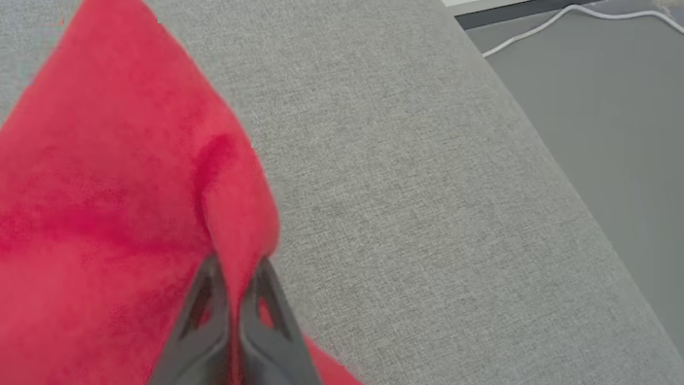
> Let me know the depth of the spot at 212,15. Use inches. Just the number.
10.6
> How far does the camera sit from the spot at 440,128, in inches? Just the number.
10.5
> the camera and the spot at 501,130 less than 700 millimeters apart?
yes
